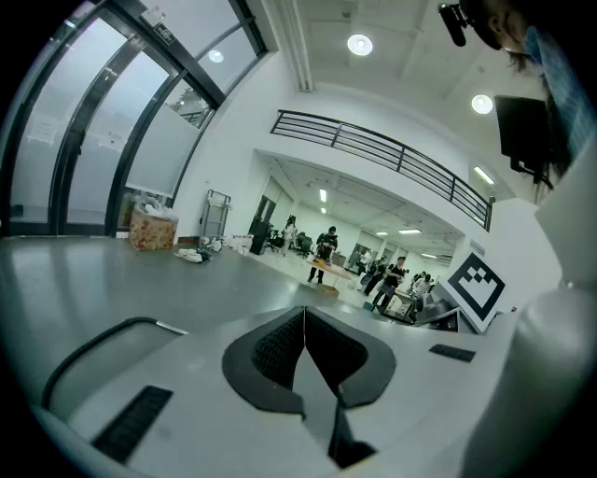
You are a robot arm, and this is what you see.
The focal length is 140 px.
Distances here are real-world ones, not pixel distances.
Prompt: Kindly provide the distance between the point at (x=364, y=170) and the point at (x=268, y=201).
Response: About 353 cm.

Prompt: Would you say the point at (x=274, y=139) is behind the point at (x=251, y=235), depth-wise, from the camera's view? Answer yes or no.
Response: No.

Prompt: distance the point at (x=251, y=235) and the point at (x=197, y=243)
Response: My estimate is 185 cm.

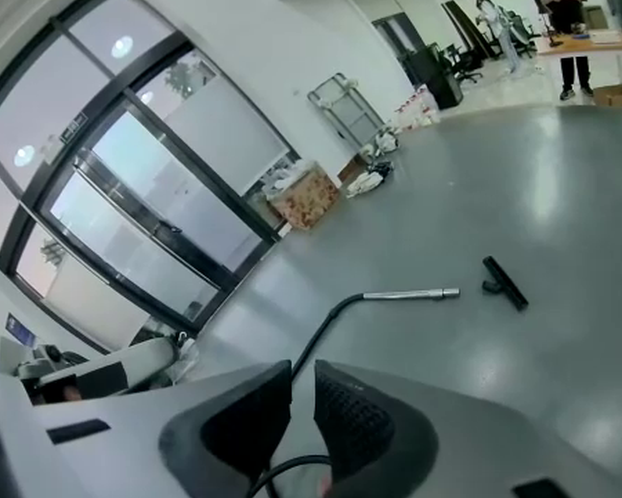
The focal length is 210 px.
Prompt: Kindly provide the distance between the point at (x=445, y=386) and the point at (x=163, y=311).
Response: About 259 cm.

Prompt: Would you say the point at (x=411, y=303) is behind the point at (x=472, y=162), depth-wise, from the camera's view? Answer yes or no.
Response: No.

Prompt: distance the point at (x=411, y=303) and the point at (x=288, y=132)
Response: My estimate is 212 cm.

